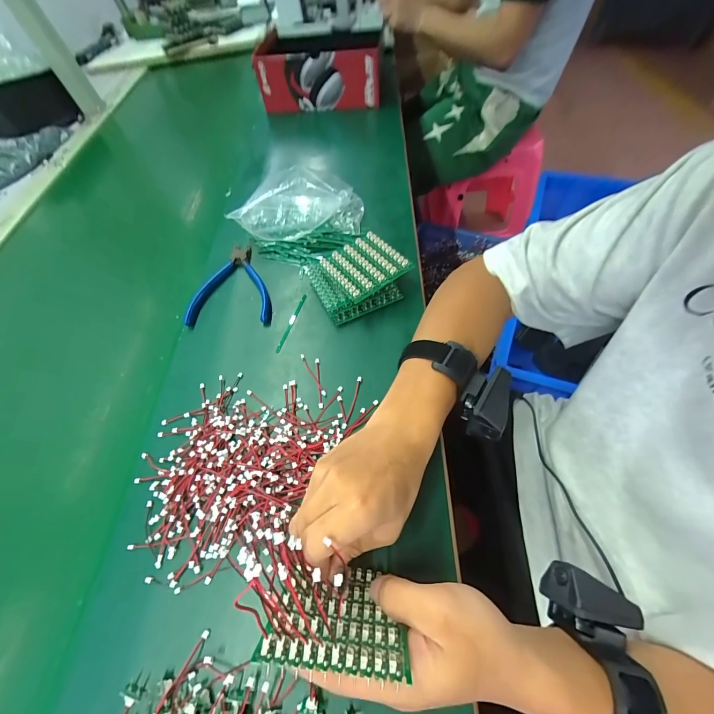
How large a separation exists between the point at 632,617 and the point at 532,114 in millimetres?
1283

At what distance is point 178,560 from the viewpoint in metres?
0.270

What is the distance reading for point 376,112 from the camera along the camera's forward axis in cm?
69.6

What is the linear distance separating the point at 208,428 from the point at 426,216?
44.87 inches

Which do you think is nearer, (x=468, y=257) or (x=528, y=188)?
(x=468, y=257)

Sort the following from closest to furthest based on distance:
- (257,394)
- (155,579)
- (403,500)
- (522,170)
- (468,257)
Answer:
(403,500) → (155,579) → (257,394) → (468,257) → (522,170)

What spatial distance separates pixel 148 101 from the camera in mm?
1082

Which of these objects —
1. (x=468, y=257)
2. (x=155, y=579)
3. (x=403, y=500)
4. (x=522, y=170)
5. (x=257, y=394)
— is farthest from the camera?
(x=522, y=170)

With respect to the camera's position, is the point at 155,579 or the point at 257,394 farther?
the point at 257,394

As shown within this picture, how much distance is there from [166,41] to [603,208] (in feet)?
4.708

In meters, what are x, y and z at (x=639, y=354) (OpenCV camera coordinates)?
(0.238, -0.002, 0.274)

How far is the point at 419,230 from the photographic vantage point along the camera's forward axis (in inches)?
40.55

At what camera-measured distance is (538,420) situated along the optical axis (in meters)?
0.457

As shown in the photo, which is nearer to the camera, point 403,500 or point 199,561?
point 403,500

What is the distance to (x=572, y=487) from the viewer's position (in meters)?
0.366

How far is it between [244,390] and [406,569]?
22.7 centimetres

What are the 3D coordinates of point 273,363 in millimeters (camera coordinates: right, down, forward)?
(-94, 8, 364)

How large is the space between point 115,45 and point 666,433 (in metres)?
1.594

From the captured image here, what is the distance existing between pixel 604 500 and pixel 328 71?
0.822 metres

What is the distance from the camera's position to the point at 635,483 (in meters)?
0.309

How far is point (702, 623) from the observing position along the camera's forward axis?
0.862 feet

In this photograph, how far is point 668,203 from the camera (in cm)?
23.6

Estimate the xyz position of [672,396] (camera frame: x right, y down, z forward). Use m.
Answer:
(0.261, 0.033, 0.268)
